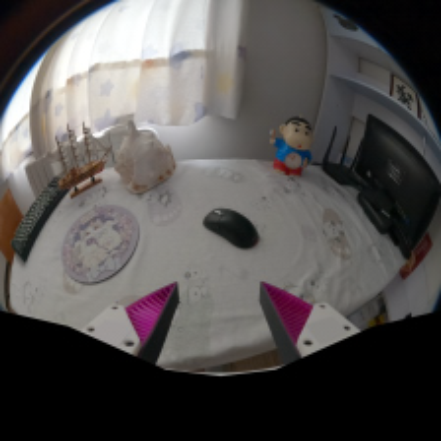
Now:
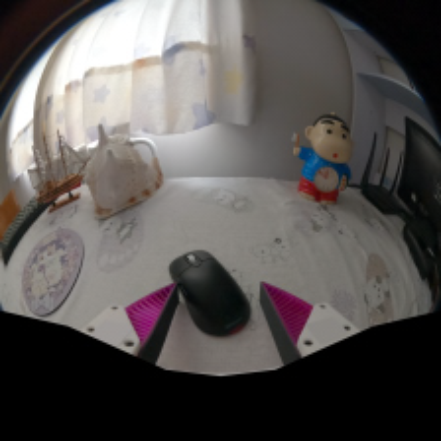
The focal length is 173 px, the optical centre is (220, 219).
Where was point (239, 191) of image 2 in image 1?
[233, 169]
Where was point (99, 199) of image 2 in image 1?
[136, 178]
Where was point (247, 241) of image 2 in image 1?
[246, 199]
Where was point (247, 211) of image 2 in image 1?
[242, 182]
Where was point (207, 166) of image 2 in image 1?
[199, 149]
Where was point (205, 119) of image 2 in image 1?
[201, 113]
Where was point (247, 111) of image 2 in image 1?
[234, 108]
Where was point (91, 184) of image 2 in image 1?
[127, 167]
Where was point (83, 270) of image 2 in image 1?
[142, 229]
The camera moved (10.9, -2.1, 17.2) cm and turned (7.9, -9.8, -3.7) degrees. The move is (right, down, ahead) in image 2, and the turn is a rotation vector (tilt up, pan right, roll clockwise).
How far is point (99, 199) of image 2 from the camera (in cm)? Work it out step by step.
Same point in image 1: (136, 178)
Lens distortion: too large to triangulate
Estimated depth: about 29.5 cm
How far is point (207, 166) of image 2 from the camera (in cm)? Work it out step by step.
Same point in image 1: (199, 149)
Lens distortion: too large to triangulate
Estimated depth: about 67.2 cm
